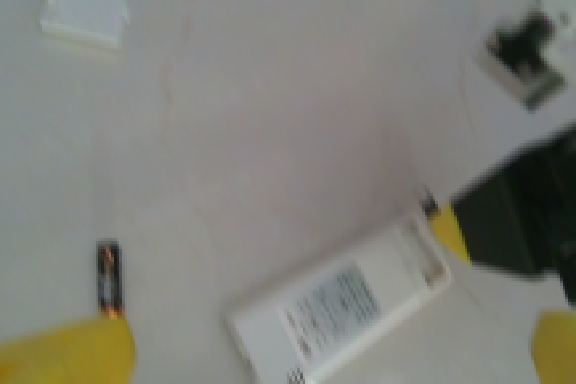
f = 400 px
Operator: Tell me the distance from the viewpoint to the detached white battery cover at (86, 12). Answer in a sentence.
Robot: The z-distance from the camera to the detached white battery cover at (86, 12) is 24.3 cm.
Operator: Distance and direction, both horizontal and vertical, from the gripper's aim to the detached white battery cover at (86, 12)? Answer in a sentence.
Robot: In the plane at right angles to the fingers, the tool must move to align with the detached white battery cover at (86, 12) by 15.0 cm left and 6.3 cm up.
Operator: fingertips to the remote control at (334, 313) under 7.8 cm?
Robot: no
